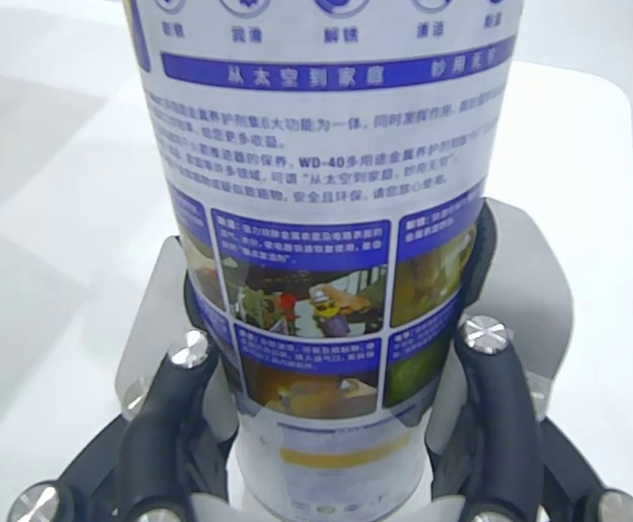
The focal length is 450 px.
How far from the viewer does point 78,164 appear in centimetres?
28.2

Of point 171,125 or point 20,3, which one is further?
point 20,3

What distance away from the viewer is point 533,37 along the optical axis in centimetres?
139.7

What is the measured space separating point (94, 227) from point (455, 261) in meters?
0.226

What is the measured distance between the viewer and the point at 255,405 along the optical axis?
3.90 inches

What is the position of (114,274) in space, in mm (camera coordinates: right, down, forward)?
(-104, 7, 235)

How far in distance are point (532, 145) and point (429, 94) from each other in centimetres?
23.4

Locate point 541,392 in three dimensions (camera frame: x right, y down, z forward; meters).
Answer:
(0.043, 0.026, 0.084)

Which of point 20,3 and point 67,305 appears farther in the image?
point 20,3

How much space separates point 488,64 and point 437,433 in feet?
0.233

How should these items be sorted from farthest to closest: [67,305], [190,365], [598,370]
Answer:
[67,305], [598,370], [190,365]

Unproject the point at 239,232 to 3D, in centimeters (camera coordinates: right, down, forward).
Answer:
(-1.3, -0.4, 7.3)

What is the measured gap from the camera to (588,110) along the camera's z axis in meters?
0.273

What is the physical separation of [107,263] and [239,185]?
7.77 inches

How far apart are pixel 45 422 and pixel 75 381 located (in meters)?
0.019

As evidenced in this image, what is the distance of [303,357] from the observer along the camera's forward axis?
0.280ft

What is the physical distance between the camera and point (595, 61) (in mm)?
1294

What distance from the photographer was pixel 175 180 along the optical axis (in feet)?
0.253

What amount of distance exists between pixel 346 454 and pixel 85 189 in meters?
0.236

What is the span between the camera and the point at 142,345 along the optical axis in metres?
0.096

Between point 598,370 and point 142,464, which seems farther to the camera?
point 598,370

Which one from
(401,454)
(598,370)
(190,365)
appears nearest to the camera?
(190,365)

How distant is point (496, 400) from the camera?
0.074 metres
